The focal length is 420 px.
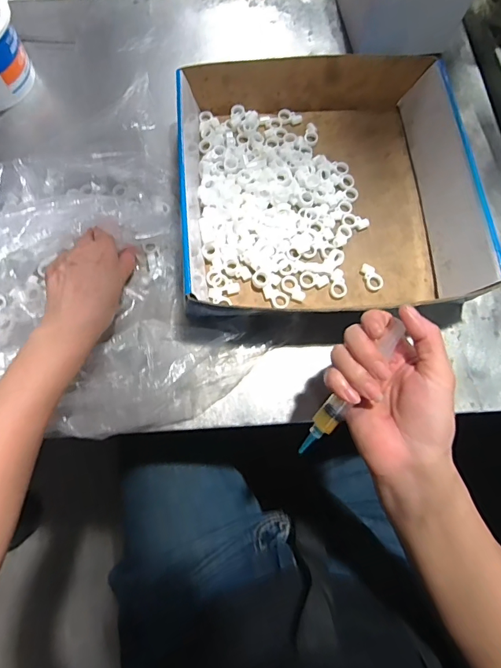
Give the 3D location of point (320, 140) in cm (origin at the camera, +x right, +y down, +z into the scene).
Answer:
(8.8, -24.6, 50.0)

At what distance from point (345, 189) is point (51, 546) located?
112.1 cm

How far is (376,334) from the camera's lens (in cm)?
32.3

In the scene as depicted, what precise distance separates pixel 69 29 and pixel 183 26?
161 millimetres

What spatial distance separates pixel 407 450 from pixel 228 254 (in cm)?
24.8

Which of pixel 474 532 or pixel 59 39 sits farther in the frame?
pixel 59 39

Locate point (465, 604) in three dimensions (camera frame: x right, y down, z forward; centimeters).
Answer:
(15.2, 18.6, 34.8)

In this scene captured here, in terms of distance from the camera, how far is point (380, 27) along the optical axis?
0.485 metres

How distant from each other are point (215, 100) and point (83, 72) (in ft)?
0.680

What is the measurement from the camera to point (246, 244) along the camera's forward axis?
17.67 inches

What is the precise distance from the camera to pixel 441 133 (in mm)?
446

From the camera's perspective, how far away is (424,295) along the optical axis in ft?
1.535

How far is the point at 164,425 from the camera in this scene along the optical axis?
0.432 meters

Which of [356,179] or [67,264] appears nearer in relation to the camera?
[67,264]

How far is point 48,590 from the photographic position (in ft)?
3.656

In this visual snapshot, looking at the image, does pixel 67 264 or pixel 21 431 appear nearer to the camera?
pixel 21 431

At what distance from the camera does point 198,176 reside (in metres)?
0.462

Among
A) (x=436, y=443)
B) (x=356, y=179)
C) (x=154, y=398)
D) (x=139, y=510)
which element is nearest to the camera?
(x=436, y=443)

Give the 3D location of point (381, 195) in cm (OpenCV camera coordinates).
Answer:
(15.7, -16.9, 49.0)

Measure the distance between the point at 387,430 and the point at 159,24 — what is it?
0.596m

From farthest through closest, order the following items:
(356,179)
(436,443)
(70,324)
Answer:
1. (356,179)
2. (70,324)
3. (436,443)

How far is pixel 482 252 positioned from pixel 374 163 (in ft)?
0.556

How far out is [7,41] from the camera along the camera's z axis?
43.2cm
